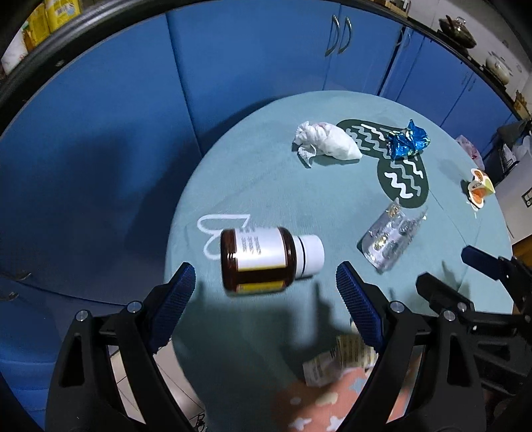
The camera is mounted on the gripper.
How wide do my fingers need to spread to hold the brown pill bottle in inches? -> Roughly 1.7 inches.
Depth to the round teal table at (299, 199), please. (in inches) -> Roughly 7.3 inches.
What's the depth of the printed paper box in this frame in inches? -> Roughly 4.4 inches.
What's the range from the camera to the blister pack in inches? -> Roughly 6.2 inches.
